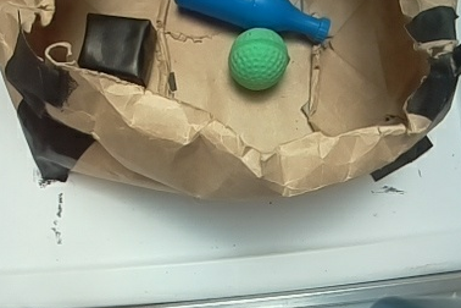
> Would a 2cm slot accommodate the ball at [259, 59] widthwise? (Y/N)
N
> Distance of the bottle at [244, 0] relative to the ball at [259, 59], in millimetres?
I'd say 47mm.
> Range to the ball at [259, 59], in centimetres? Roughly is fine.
It's about 26cm away.
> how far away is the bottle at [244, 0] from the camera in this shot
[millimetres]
Roughly 272mm from the viewpoint.
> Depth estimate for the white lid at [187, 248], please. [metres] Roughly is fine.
Close to 0.29m.
